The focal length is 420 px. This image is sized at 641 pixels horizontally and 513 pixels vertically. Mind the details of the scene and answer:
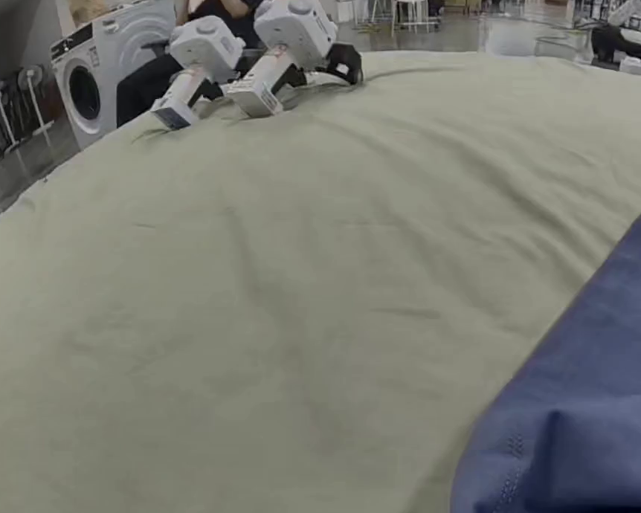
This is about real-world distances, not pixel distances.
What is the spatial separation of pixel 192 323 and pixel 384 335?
12.2 centimetres

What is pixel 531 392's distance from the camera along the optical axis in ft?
0.49

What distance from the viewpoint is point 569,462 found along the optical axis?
11.1 cm

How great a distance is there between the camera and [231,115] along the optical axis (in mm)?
667

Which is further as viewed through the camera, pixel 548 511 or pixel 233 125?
pixel 233 125

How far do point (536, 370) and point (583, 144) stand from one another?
329 millimetres

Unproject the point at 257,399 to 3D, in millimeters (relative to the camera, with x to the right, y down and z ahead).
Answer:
(-33, 66, 197)

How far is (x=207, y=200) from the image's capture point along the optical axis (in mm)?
403

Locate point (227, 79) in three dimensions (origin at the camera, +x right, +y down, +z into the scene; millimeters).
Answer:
(-195, -341, 792)

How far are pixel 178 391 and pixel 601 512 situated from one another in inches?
8.13

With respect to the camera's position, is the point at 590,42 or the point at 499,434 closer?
the point at 499,434

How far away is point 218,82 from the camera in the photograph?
796 millimetres

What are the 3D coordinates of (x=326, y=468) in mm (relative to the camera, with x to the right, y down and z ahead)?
(-1, 84, 158)

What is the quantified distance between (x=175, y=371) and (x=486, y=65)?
0.76 m

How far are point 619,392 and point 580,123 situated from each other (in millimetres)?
410

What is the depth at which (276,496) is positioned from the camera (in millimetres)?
153

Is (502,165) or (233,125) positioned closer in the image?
(502,165)

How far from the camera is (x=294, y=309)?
0.24 m

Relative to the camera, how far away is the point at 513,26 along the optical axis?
454.9 centimetres

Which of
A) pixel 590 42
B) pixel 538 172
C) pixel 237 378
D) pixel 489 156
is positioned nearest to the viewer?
pixel 237 378

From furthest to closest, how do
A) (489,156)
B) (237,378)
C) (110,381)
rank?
(489,156)
(110,381)
(237,378)

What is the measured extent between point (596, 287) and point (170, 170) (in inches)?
18.79

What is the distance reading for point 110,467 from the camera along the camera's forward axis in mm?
186
